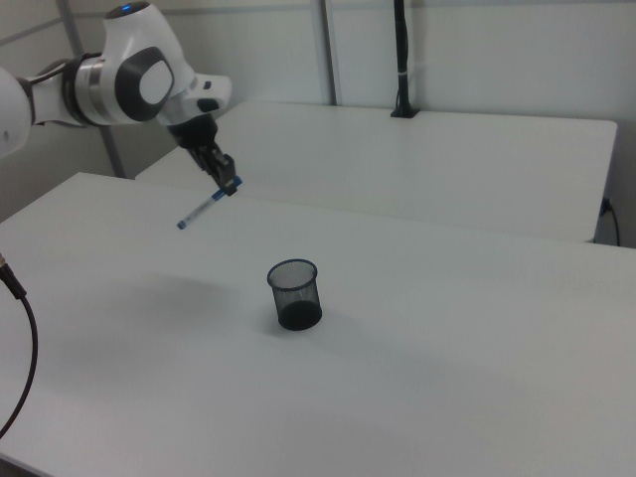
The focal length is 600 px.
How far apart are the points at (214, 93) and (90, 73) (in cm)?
18.1
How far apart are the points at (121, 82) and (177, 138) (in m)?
0.185
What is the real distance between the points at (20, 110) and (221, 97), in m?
0.331
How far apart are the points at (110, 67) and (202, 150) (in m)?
0.235
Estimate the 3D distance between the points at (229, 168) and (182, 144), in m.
0.086
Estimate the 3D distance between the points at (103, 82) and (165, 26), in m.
0.135
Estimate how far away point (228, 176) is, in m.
1.045
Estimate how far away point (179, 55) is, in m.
0.903
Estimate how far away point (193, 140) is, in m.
0.981
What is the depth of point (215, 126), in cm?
100.1
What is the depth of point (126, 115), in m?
0.832
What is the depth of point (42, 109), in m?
0.824
